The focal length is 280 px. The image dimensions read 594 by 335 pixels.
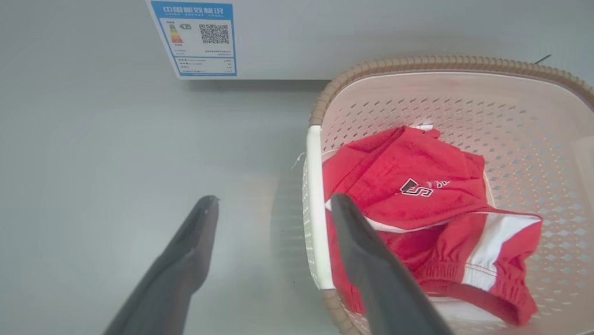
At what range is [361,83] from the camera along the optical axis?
0.798ft

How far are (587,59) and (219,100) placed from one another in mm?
466

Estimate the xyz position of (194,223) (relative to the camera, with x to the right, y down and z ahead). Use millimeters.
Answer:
(-33, 18, 89)

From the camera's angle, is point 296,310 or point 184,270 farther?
point 296,310

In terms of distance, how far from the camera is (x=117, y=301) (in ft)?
0.95

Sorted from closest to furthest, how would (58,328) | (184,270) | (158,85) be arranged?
(184,270) → (58,328) → (158,85)

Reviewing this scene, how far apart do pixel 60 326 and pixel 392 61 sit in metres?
0.42

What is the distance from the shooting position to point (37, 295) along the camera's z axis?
0.920ft

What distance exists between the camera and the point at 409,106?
0.31 m

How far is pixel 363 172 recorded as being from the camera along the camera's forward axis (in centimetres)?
32.1

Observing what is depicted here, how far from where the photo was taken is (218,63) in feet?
1.04

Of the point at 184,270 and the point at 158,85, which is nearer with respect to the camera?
the point at 184,270

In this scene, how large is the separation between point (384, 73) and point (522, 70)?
130 millimetres

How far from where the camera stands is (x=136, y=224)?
0.32m

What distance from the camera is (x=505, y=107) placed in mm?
311

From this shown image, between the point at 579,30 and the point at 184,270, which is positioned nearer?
the point at 184,270

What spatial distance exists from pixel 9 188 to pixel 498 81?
1.780ft

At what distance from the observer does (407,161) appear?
0.31 meters

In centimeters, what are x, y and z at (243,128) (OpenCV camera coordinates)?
(-6.9, -5.0, 37.0)

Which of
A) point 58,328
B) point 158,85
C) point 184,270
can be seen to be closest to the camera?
point 184,270

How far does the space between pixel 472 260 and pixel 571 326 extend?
9.5cm

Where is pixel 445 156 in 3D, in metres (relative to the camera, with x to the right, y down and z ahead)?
(0.156, -0.011, 0.307)

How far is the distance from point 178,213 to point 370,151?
0.775ft
